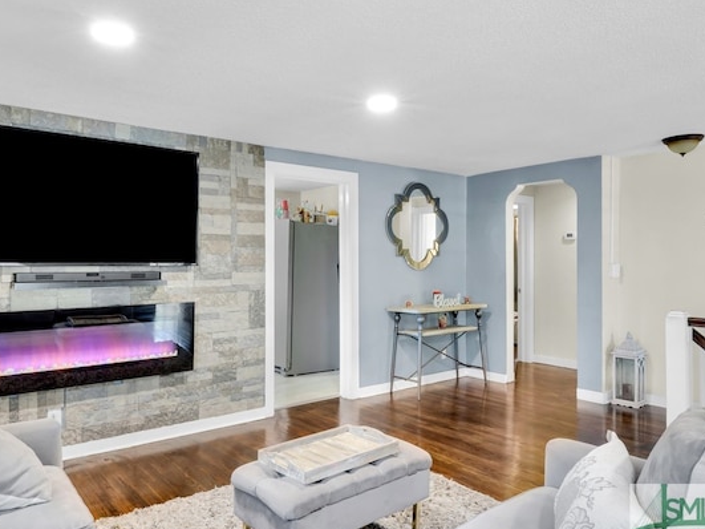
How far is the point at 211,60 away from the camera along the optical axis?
262 cm

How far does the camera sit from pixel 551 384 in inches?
229

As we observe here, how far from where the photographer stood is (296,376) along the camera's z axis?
6203 millimetres

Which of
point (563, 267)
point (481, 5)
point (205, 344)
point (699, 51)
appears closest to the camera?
point (481, 5)

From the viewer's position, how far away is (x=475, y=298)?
6.18 m

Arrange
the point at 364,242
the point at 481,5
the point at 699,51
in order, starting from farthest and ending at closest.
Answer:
the point at 364,242
the point at 699,51
the point at 481,5

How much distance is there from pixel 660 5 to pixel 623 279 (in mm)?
3533

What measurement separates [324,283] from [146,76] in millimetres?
4037

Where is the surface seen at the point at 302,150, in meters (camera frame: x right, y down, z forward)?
(-0.45, -1.00, 4.75)

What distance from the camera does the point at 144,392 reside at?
392 cm

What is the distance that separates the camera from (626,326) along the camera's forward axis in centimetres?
515

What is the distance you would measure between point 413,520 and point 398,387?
10.1 feet

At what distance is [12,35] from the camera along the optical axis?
2312 mm

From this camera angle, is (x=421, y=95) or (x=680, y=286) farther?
(x=680, y=286)

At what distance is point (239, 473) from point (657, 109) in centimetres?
331

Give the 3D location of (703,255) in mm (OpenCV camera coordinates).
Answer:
(2981, -75, 4665)

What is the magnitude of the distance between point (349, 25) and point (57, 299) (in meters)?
2.63

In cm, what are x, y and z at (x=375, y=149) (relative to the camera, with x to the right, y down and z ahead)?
(20, -101, 475)

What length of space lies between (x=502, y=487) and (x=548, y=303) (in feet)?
14.0

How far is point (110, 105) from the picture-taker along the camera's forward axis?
3.35m

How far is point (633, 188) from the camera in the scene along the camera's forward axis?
506 cm

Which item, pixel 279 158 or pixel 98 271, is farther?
pixel 279 158

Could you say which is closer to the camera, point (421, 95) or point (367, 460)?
point (367, 460)
